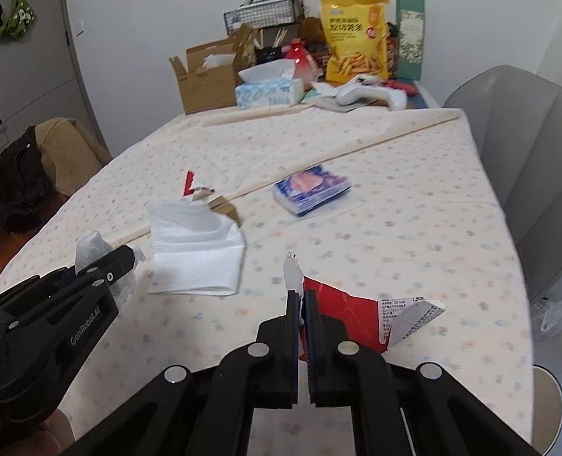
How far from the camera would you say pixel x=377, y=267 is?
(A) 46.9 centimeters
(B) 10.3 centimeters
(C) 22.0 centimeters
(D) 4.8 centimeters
C
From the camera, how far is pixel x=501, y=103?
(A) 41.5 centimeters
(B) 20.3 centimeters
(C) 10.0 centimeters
A
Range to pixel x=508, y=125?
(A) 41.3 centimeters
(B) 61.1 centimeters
A
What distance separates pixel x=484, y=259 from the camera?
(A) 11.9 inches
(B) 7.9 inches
B
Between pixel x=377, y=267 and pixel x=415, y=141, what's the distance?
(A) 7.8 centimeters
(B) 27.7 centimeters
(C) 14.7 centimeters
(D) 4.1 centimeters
B
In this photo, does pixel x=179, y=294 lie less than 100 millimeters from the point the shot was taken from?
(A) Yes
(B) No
B
